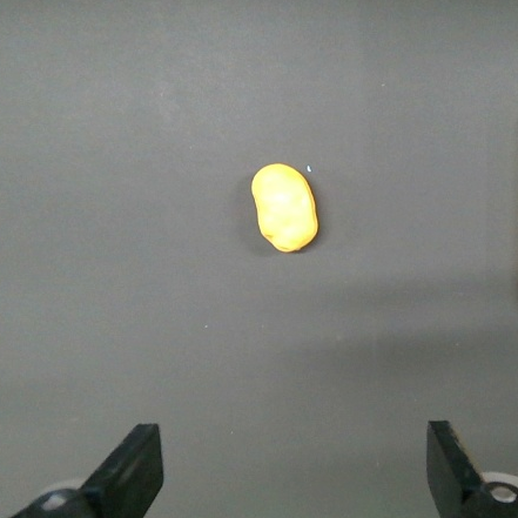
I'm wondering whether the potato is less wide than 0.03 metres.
no

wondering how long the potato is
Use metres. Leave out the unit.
0.093

